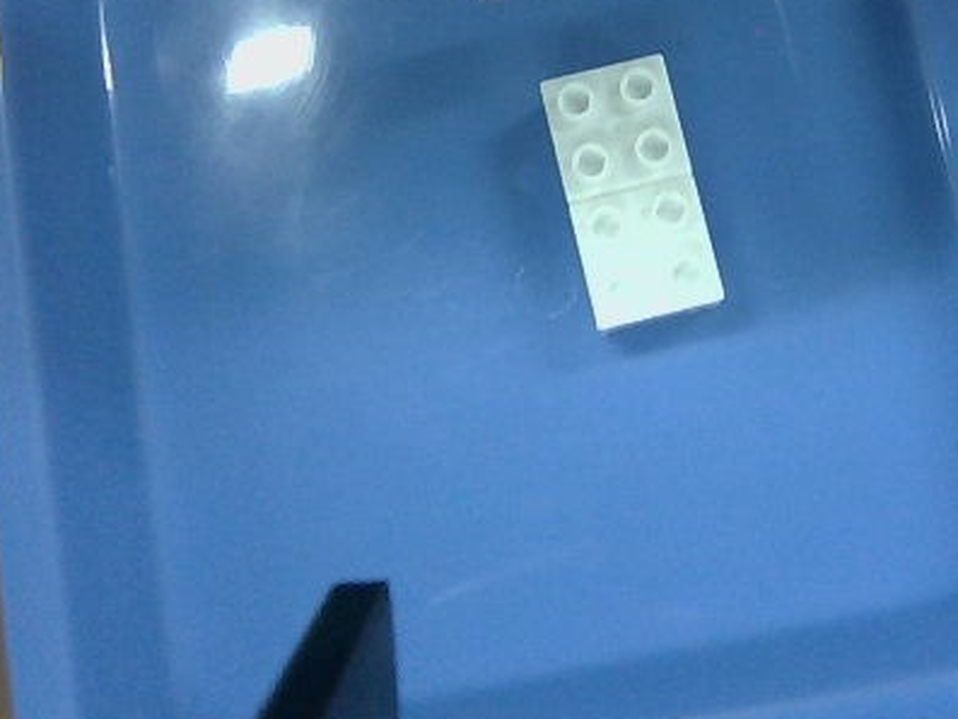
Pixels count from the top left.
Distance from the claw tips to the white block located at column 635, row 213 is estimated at 126 millimeters.
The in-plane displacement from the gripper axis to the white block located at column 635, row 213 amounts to 14 millimeters to the left and 40 millimeters up.
